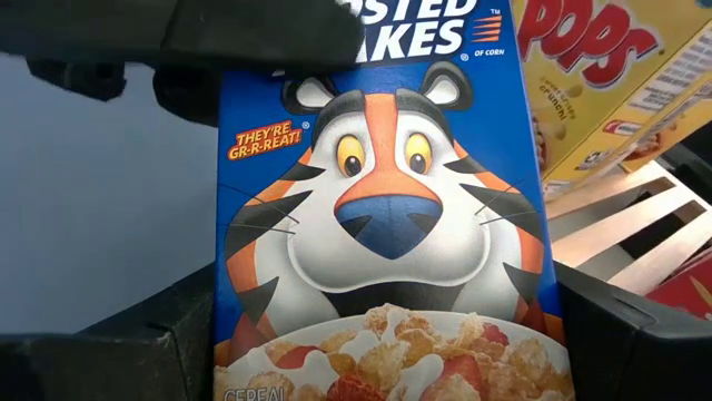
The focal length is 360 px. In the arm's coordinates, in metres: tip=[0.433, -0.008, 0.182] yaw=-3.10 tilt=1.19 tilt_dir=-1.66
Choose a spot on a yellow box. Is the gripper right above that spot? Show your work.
Yellow box: at (602, 48)
Spot straight below the gripper: (388, 258)
Error right in the image ≈ 0.072 m
Error up in the image ≈ 0.077 m
Image right, in the arm's axes = (cos(yaw), sin(yaw)) = (cos(-3.10), sin(-3.10)) = (-0.999, -0.042)
Image up, in the arm's axes = (-sin(yaw), cos(yaw)) = (0.042, -0.999)
Move = error right · image right + error up · image up = 0.072 · (-0.999, -0.042) + 0.077 · (0.042, -0.999) = (-0.069, -0.080) m
Target = tip + move = (0.433, -0.008) + (-0.069, -0.080) = (0.364, -0.088) m
Distance to move = √((-0.069)² + (-0.080)²) = 0.106 m
Lined up (within 0.02 m)? 0.106 ≥ 0.02, so no
